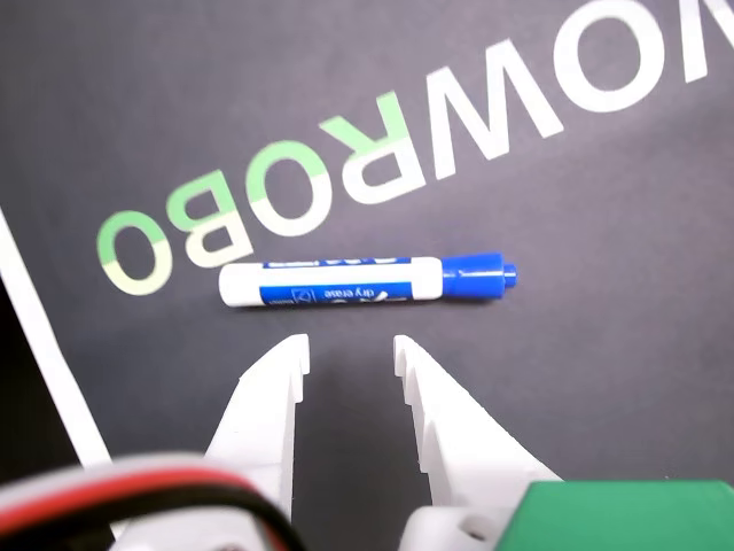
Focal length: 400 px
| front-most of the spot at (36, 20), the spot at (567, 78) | the spot at (567, 78) |
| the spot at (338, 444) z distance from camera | 18.6 cm |
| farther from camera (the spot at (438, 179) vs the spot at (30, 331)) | the spot at (30, 331) |
